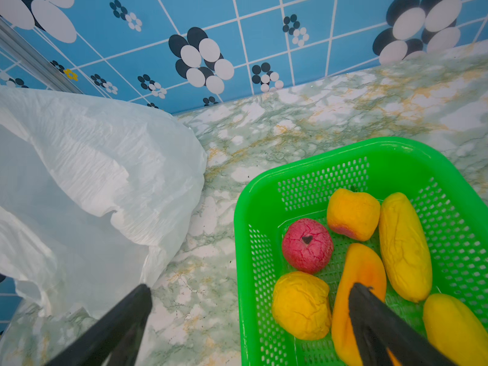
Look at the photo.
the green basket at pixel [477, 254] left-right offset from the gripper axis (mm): right: 227
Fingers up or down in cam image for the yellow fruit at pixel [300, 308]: down
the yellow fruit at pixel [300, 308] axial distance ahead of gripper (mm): 81
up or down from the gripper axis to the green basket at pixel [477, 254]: down
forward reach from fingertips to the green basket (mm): 83
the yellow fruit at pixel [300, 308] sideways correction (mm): right: 60
